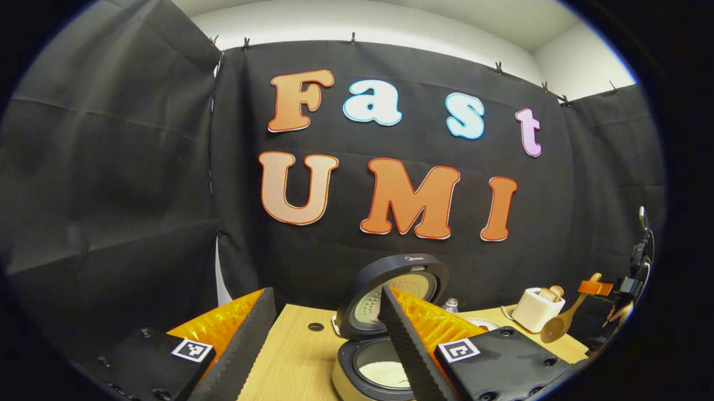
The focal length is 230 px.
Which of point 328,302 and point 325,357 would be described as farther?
point 328,302

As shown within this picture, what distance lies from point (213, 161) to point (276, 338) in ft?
2.783

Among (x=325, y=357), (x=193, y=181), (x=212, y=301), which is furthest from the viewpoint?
(x=212, y=301)

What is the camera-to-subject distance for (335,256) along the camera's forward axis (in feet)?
2.896

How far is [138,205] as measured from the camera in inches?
17.07

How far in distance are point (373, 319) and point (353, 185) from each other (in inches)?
21.85

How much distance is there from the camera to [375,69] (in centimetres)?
84.7

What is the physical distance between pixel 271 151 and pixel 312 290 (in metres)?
0.698

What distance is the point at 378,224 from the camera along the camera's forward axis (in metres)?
0.863

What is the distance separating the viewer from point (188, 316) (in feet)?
2.003

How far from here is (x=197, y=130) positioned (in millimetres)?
731

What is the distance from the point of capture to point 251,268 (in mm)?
976

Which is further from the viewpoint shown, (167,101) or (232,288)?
(232,288)

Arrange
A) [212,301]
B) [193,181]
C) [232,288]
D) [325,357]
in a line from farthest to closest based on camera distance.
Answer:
[232,288] → [212,301] → [193,181] → [325,357]

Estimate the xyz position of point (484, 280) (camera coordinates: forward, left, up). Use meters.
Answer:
(0.888, -0.616, -0.422)

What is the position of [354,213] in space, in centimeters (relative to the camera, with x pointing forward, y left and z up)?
(86.4, 0.7, -5.7)

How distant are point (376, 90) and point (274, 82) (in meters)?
0.452

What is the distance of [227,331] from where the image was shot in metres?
0.079

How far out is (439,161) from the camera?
860 millimetres

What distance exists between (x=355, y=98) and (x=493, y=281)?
1.131 meters

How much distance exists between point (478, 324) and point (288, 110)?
1276mm

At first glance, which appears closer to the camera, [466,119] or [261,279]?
[466,119]

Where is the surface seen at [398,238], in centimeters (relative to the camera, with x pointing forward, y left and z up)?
(87.1, -16.4, -16.8)
